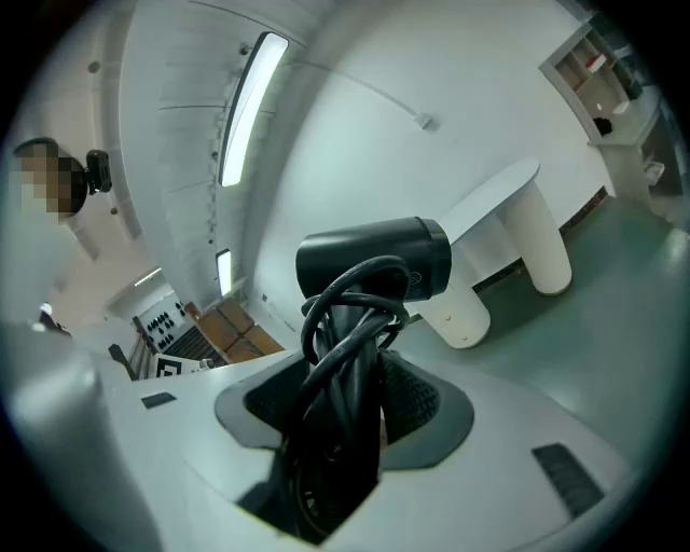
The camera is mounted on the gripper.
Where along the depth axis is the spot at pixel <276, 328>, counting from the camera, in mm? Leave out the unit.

3969

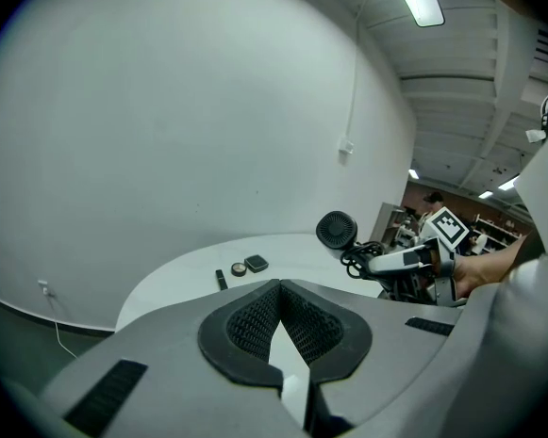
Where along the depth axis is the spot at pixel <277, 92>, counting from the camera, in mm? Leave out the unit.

486

